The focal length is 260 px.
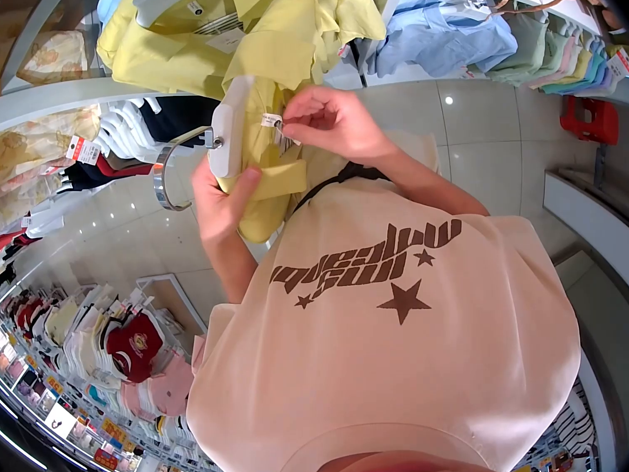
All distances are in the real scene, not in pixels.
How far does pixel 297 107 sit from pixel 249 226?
171 millimetres

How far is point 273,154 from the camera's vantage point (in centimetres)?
34.6

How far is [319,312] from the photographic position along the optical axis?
0.810 feet

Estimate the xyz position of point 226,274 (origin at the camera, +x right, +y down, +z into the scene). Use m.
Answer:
(-0.136, 0.060, 0.377)

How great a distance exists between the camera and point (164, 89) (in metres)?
0.457

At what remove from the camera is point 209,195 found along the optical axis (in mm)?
277

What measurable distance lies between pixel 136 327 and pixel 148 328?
10.7 centimetres

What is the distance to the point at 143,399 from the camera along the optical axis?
1.403 m

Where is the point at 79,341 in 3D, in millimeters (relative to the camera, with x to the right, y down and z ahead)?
(-1608, 721, 1077)

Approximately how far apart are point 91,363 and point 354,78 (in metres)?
2.506

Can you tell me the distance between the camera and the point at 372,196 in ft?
1.136

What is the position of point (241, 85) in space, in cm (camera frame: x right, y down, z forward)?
(-6.8, -14.6, 20.8)

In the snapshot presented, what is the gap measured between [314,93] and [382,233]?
0.601ft

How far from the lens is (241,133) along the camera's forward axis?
0.250m

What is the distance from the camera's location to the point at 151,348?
1.496m

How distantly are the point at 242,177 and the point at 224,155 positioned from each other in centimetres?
4.4

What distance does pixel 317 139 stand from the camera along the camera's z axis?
28.0 cm

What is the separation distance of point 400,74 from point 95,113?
137.1cm
